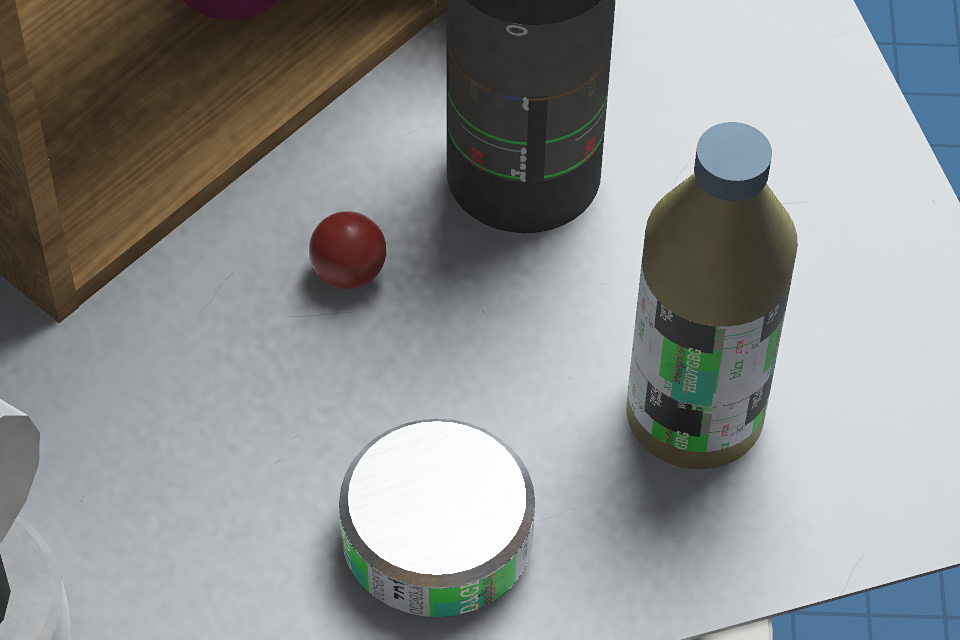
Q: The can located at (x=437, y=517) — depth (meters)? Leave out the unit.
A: 1.07
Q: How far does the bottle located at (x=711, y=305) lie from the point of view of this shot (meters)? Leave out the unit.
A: 1.03
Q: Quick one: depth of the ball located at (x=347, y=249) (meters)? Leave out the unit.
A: 1.16
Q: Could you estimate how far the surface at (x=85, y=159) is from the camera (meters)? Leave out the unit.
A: 1.21
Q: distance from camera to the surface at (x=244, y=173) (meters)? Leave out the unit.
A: 1.22
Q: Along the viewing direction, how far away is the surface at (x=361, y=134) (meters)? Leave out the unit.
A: 1.24
